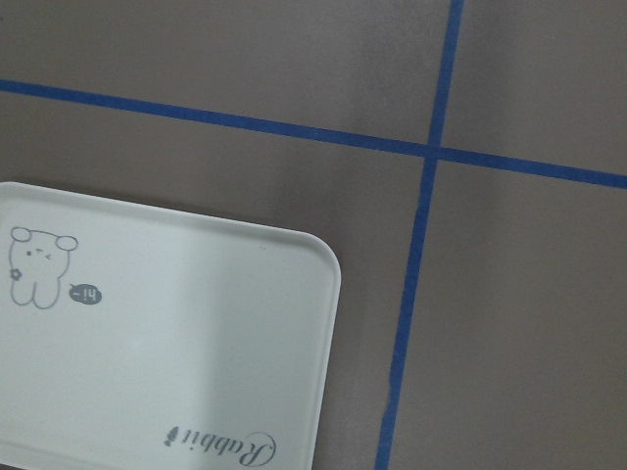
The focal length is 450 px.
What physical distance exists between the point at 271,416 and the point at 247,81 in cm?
27.1

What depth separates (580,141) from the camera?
1.144 feet

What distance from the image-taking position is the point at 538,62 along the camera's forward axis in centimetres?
35.5

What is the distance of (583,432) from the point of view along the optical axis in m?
0.336

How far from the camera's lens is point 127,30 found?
1.267 ft

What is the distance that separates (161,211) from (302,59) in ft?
0.558

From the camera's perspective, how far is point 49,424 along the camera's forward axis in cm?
36.7

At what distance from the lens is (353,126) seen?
365 millimetres

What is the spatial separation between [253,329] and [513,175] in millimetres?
237

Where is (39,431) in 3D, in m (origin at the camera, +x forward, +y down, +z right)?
(0.367, 0.162, -0.224)

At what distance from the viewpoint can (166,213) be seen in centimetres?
36.8

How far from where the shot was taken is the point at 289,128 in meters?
0.368

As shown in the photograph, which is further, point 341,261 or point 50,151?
point 50,151

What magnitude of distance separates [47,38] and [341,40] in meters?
0.256

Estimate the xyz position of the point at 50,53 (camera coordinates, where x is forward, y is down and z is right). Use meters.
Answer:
(0.391, -0.157, -0.229)

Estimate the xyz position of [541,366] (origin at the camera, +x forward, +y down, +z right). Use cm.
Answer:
(34.1, 10.1, 17.2)

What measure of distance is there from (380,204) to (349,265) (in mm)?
55

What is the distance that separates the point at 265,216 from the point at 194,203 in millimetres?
60

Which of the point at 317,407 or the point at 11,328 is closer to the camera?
the point at 317,407

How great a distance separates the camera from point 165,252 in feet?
1.205
